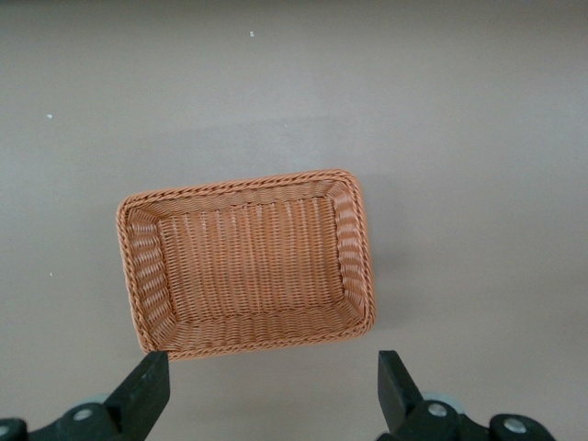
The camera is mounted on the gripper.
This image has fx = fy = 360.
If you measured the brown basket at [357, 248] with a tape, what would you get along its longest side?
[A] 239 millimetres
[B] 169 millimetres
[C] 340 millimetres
C
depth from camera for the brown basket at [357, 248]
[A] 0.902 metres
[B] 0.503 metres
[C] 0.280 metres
B
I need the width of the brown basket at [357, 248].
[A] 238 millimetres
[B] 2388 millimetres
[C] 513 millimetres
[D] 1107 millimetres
A
